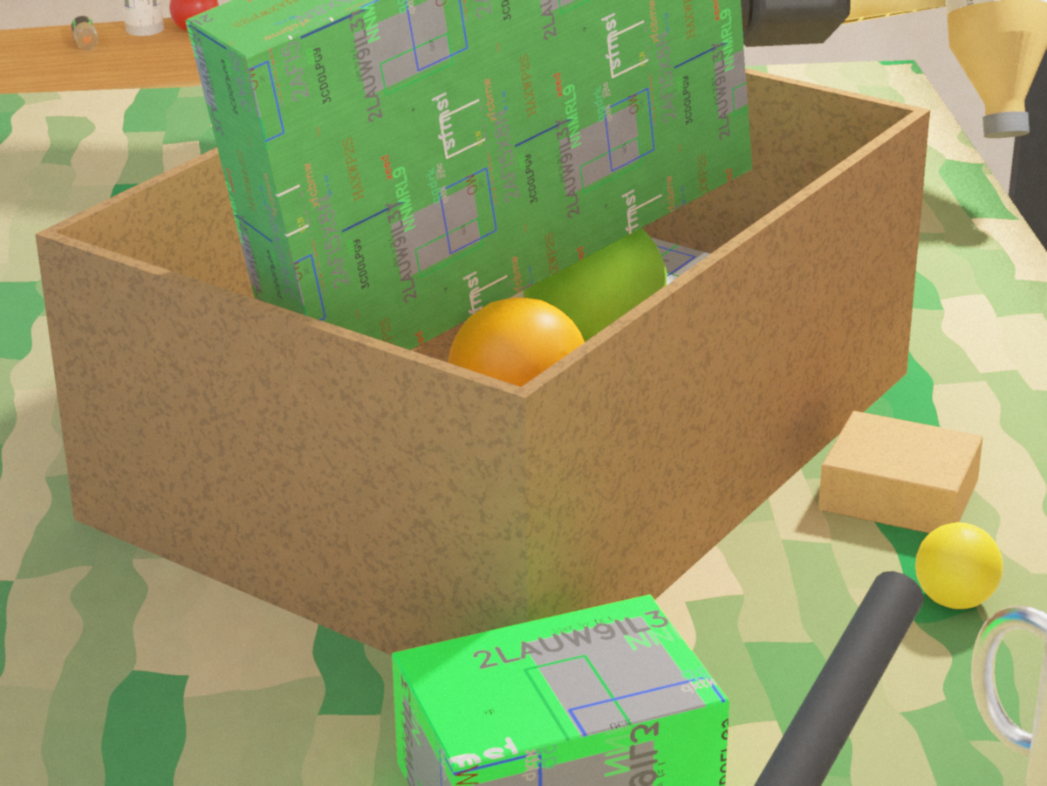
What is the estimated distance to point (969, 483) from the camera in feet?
3.708

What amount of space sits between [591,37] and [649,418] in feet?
0.634

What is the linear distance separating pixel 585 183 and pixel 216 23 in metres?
0.222

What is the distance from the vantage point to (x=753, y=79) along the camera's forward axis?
123.5 cm

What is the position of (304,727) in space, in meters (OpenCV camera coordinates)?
(-0.102, 0.155, 0.975)

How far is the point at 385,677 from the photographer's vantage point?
100.8 cm

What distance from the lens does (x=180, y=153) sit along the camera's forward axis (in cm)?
157.8

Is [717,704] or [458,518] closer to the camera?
[717,704]

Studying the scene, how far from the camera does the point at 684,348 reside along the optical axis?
1011 millimetres

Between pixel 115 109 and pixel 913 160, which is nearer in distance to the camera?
pixel 913 160

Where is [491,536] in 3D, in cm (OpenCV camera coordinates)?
(-1.4, 6.5, 94.6)

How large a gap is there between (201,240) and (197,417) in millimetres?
147

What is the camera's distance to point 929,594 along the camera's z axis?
41.06 inches

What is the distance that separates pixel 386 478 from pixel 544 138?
0.646 ft

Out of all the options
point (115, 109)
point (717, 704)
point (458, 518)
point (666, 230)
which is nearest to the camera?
point (717, 704)

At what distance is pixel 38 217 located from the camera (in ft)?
4.849

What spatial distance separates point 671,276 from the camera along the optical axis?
4.026 feet
